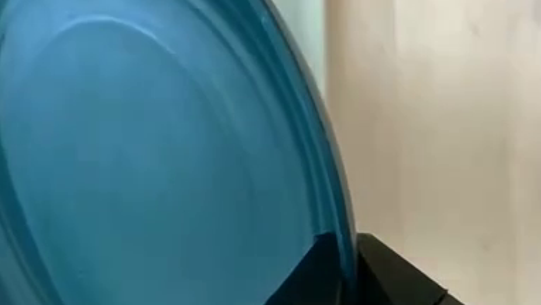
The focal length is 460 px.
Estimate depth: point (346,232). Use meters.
0.090 m
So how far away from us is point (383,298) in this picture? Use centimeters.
7.0 cm
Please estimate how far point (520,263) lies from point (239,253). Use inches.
5.0 in
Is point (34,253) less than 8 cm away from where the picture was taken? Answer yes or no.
No
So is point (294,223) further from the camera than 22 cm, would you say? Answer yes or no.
No
